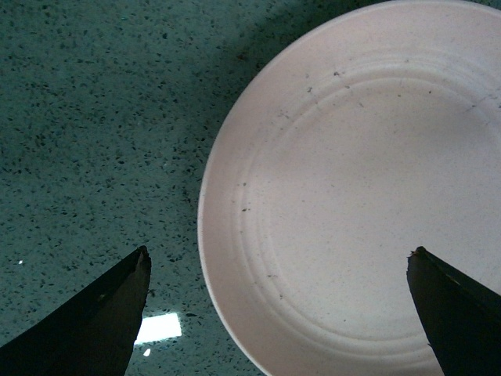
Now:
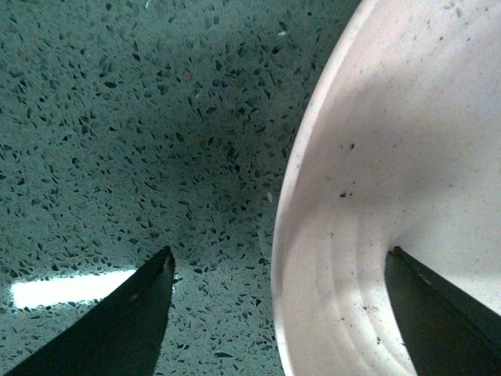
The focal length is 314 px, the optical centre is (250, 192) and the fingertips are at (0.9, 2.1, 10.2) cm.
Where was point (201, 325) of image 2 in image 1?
[176, 295]
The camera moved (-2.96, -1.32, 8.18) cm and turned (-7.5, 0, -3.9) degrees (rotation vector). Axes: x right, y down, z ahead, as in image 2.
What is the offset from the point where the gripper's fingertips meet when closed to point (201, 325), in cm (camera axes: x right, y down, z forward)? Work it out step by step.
Match in image 1: (176, 295)
Lens distortion: small
With the camera's turn undone = (176, 295) rotated by (7.5, 0, 3.9) degrees = (173, 246)
Disparity in y = 246 - 325 = -79 px
Pixels from centre = 246 - 192 = 54 px
Depth = (focal length × move down - pixels from centre × move ahead) / disparity = (314 × (-1.32) - 54 × 8.18) / (-79) = (-414.48 - 441.72) / (-79) = -856.2 / (-79) = 10.8 cm
Right of the camera = (x - centre x) × depth / focal length = (201 - 250) × 10.8 / 314 = -1.7 cm
Down from the camera = (y - centre y) × depth / focal length = (325 - 192) × 10.8 / 314 = 4.6 cm
Offset = (right, down, depth) - fingertips = (-1.7, 4.6, 10.8) - (0.9, 2.1, 10.2) = (-2.6, 2.5, 0.6) cm
Would closing now pinch that exact spot? no
